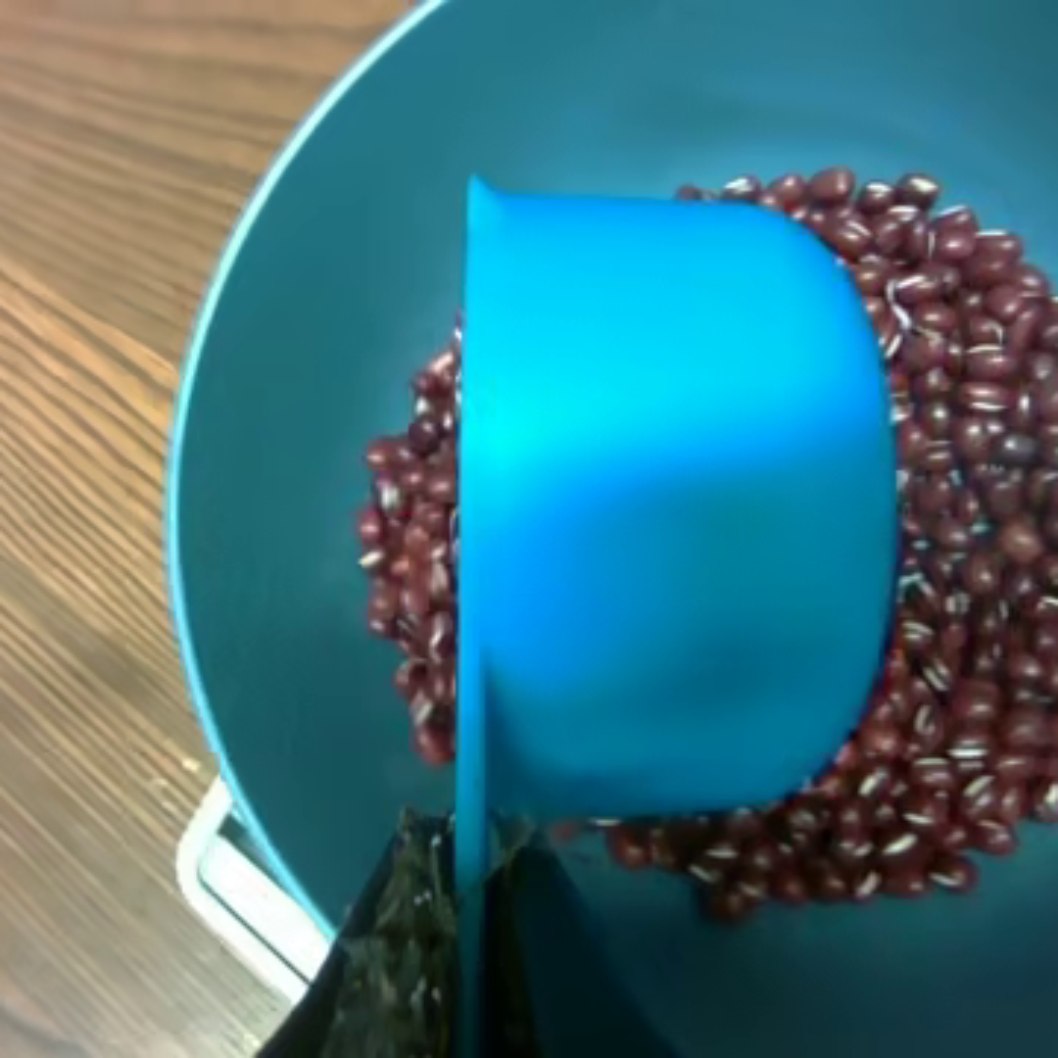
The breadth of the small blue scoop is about 0.046 m.
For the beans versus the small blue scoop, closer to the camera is the small blue scoop.
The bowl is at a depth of 0.149 m.
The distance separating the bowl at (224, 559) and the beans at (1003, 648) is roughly 0.126 m.
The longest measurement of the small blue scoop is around 0.073 m.
